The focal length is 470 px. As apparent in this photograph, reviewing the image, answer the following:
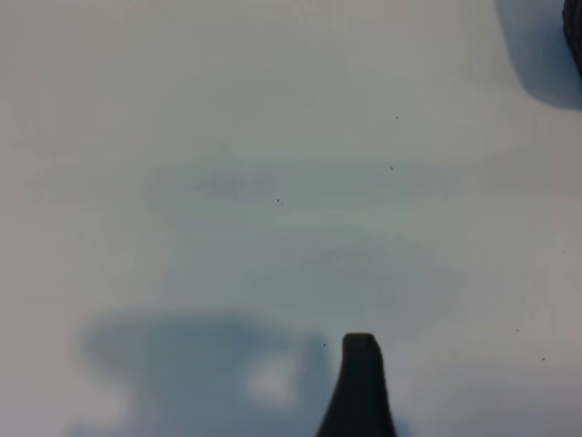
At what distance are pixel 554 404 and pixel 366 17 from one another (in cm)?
34.5

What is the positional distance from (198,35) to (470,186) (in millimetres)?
273

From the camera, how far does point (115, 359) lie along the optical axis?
289 mm

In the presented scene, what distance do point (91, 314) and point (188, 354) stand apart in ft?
0.23

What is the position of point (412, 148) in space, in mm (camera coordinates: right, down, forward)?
(89, -44, 361)

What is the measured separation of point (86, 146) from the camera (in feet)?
1.22

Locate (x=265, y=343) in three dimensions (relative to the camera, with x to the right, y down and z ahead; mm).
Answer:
(-20, 85, 291)

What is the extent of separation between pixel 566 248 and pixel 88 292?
31.9 cm

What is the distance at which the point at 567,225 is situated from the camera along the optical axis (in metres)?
0.33

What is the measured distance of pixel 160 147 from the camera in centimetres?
36.9

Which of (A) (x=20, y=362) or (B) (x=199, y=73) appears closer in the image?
(A) (x=20, y=362)

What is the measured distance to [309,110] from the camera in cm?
38.4

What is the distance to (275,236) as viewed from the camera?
0.33 m

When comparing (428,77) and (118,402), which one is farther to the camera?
(428,77)

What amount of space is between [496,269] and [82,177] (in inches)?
11.95

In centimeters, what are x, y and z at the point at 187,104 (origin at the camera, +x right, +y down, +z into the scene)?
(-9.0, -8.5, 39.0)

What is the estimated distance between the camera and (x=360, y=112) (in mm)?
382

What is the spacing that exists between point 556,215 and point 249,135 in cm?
23.1

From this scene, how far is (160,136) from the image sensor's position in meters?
0.37

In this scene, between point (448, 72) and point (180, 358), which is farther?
point (448, 72)

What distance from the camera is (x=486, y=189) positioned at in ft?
1.12
